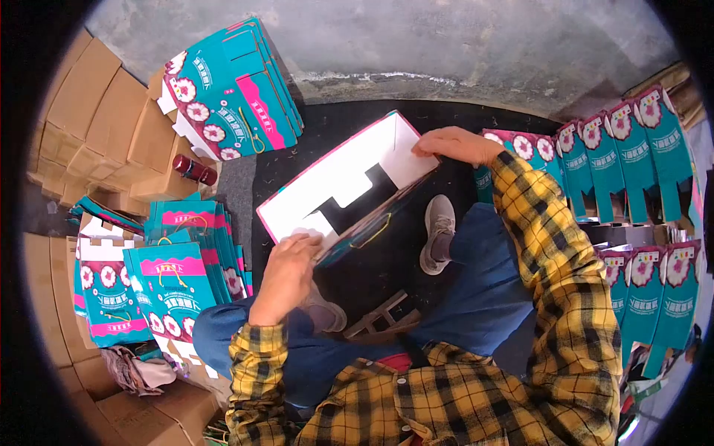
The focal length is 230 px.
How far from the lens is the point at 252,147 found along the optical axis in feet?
2.418

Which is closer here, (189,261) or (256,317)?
(256,317)

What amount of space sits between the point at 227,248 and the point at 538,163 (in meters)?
1.160

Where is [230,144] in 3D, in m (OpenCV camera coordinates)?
(-0.543, -0.294, 0.706)

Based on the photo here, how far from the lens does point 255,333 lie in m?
0.252

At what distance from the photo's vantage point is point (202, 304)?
1.665ft

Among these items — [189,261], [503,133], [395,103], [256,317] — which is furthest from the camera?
[395,103]

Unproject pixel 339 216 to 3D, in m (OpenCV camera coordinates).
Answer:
(-0.061, -0.008, 0.399)

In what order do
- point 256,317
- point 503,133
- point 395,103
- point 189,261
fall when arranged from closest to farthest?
1. point 256,317
2. point 189,261
3. point 503,133
4. point 395,103

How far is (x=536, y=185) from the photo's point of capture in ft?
0.791

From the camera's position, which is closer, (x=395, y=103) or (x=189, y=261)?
(x=189, y=261)

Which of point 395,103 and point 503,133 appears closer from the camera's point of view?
point 503,133

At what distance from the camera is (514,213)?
0.266 meters

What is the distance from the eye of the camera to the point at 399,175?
404mm

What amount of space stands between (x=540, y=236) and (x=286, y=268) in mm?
347

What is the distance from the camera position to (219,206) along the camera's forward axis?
2.342 feet

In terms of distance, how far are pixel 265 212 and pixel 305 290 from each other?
171 millimetres

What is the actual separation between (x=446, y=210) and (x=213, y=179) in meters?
0.901

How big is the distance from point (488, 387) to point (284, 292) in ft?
0.939

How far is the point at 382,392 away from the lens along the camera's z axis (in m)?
0.252

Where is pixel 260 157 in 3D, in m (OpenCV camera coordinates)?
(-0.435, -0.247, 0.777)

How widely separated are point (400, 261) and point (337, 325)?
0.290 m

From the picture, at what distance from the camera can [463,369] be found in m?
0.248
